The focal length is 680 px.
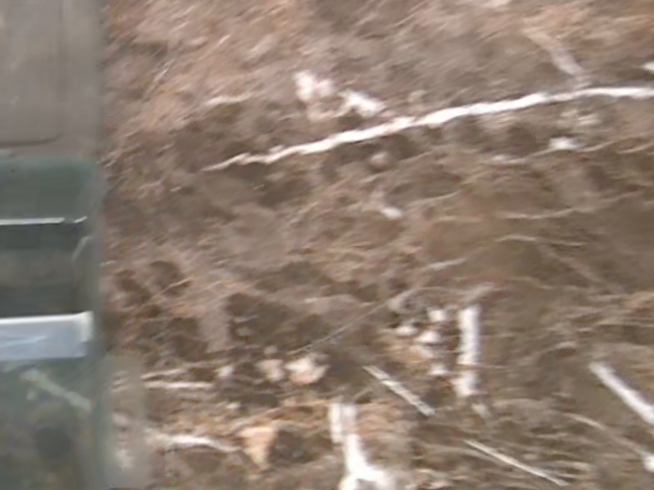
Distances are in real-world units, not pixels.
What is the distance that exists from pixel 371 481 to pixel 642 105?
0.23 meters

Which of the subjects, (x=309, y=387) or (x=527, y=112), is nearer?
(x=309, y=387)

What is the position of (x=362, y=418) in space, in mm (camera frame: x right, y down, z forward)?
(11, 68, 299)

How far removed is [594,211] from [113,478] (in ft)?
0.82

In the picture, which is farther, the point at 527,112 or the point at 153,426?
the point at 527,112

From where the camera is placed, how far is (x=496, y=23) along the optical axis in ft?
1.30

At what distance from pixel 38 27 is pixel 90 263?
0.448 ft

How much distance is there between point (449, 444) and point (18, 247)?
0.20 meters

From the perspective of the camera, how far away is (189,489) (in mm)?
267

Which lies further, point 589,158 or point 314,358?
point 589,158

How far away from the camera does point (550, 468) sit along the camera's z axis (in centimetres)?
31.4

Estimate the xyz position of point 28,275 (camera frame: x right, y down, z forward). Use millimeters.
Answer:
(-130, 13, 276)

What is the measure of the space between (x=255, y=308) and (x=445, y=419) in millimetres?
89

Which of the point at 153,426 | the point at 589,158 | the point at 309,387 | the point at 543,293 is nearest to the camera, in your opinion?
the point at 153,426

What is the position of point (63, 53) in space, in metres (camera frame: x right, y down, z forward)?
(-0.133, -0.091, 0.324)

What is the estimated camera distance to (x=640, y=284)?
35.8 centimetres

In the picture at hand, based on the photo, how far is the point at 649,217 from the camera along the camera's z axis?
37.3 centimetres

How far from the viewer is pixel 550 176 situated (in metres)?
0.37

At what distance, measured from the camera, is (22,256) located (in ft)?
0.91

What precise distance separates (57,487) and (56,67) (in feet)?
0.62

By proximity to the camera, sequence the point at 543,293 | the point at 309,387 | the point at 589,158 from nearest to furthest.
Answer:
the point at 309,387 < the point at 543,293 < the point at 589,158

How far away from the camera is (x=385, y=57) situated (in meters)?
0.37

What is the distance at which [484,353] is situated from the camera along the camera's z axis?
32.5cm
